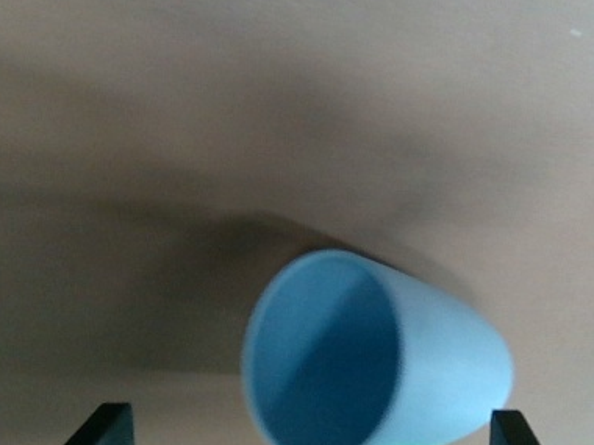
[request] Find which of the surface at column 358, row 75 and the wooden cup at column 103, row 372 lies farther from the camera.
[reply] wooden cup not found
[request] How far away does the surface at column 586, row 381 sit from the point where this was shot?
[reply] 43.9 cm
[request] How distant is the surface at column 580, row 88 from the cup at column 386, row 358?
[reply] 15.1 cm
